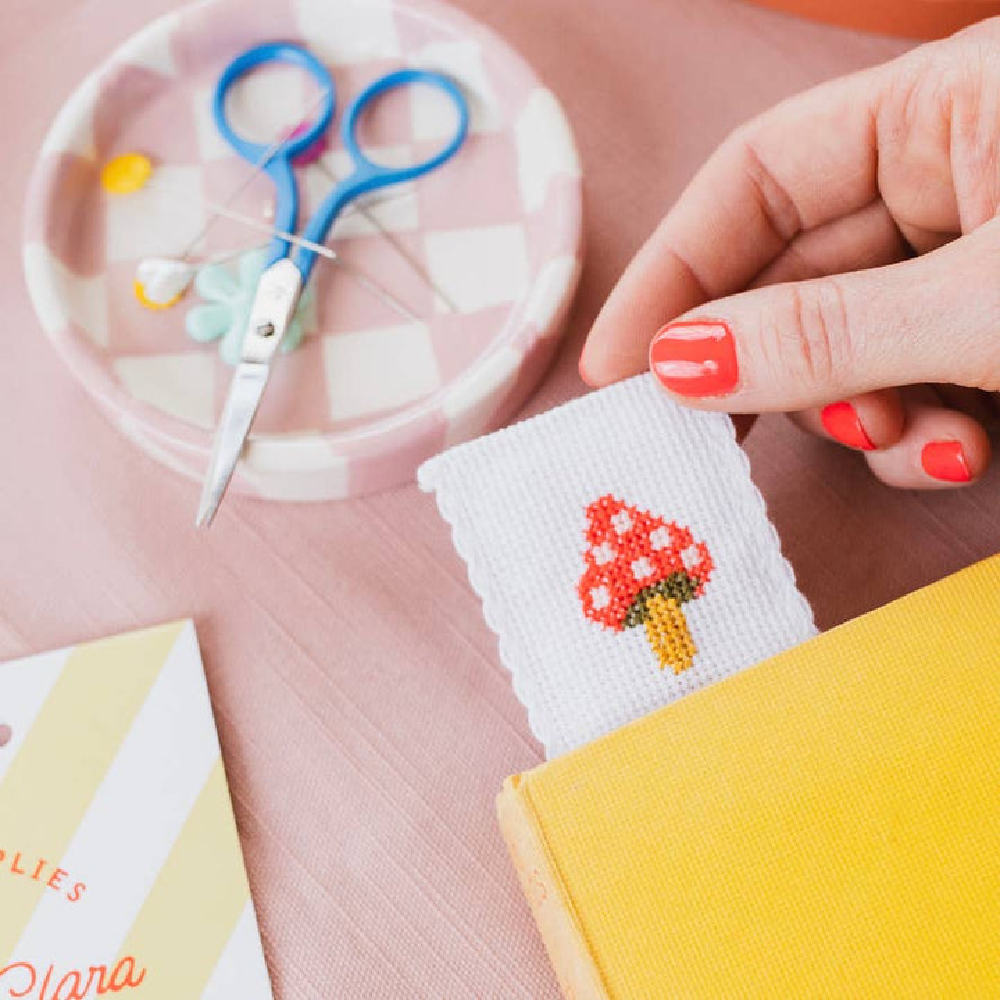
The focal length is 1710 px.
Can you tell how far the blue handled scissors located at (279,252) is from the camera?
(a) 0.16 meters
(b) 0.34 meters
b
Can you tell how far the white aida fabric located at (617,556) is from the camera?
(a) 0.41 meters
(b) 0.29 meters
(c) 0.86 meters
(d) 0.59 meters
b
Can you tell how far the embroidered mushroom located at (643,577) is from the camera?
(a) 0.29 meters
(b) 0.62 meters
(c) 1.36 meters
a
Report the longest visible dimension of the blue handled scissors located at (279,252).
(a) 0.67 meters
(b) 0.18 meters
(c) 0.35 meters
(d) 0.10 meters
d
Can you estimate how wide the white aida fabric located at (617,556) actually is?
(a) 0.11 meters
(b) 0.06 meters
(c) 0.23 meters
(d) 0.46 meters
b
